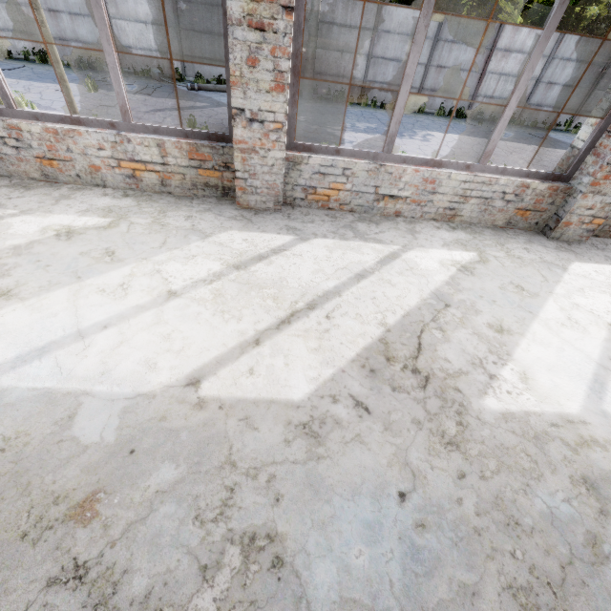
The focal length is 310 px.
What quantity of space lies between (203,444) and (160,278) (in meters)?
1.72

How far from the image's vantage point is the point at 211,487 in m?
1.76

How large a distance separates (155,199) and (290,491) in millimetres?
3848

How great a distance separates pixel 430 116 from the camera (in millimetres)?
15250

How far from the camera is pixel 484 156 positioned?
3959mm

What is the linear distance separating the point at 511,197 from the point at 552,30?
1751mm

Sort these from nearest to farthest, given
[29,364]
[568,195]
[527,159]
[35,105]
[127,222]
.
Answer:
1. [29,364]
2. [127,222]
3. [568,195]
4. [35,105]
5. [527,159]

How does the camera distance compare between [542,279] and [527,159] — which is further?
[527,159]

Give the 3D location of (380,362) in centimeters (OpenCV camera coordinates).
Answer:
(62, 47, 253)

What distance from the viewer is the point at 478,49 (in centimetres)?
1457

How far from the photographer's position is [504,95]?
15.8m

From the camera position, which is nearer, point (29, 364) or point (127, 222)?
point (29, 364)

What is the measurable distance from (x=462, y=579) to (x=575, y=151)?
5.20m

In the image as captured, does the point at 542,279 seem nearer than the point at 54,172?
Yes

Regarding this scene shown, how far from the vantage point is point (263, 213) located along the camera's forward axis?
13.4 ft

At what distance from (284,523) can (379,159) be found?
401cm

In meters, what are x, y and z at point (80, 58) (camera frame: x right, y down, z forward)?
(-10.63, -11.67, 14.45)

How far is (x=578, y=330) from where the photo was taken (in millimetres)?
3092

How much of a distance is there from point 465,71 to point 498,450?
1928cm

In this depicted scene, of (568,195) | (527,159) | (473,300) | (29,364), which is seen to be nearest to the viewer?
(29,364)

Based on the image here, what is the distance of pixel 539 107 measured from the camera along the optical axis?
16.2m

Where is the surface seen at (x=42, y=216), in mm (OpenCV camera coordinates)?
(-2986, -1014, 3469)

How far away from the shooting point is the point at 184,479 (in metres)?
1.77
